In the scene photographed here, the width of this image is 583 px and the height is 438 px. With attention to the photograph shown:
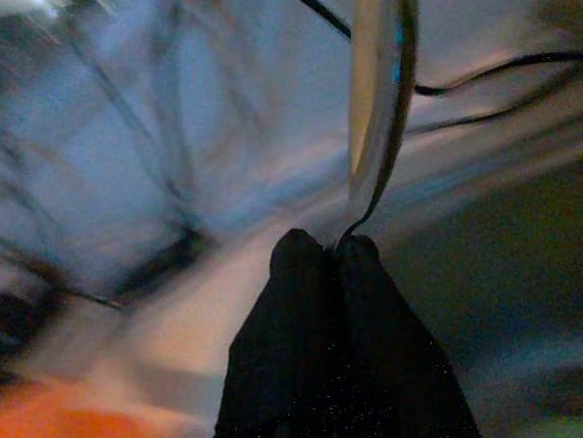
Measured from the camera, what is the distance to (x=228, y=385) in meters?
0.06

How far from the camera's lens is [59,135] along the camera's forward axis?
0.43 metres

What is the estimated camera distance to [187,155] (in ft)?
1.40

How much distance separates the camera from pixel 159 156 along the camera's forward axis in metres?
0.43

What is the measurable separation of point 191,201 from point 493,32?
33.0cm

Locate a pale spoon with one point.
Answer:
(377,83)

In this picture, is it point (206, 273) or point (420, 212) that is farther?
point (206, 273)

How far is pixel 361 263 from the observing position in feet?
0.27

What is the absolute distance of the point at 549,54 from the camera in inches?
12.04

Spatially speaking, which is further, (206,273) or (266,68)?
(206,273)

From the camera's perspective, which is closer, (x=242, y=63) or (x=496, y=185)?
(x=496, y=185)

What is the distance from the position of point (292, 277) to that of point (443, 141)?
0.31m

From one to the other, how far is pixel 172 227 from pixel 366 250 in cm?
43.0

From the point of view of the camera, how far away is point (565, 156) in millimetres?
271

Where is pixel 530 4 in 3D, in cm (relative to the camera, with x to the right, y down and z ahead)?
(17.6, -15.8, 30.0)

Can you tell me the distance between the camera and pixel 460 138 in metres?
0.34

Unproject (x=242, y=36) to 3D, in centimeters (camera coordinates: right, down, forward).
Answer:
(-4.0, -15.3, 34.4)

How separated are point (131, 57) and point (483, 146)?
30.8cm
